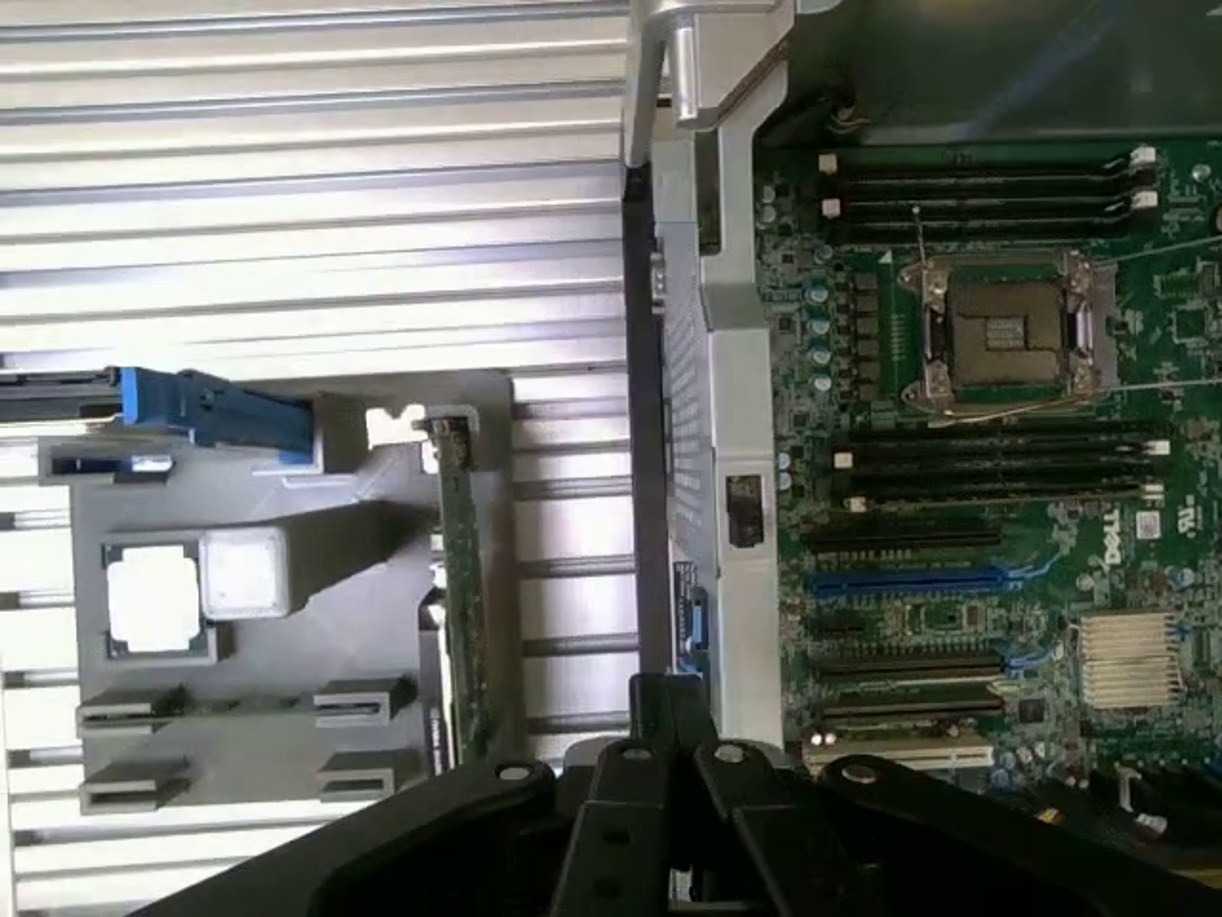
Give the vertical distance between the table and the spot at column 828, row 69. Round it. 0.09 meters
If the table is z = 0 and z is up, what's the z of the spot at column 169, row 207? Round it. 0.00 meters
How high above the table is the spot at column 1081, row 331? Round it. 0.02 meters
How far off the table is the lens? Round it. 0.37 meters
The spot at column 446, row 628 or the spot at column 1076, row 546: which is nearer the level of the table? The spot at column 1076, row 546
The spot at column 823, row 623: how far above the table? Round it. 0.02 meters
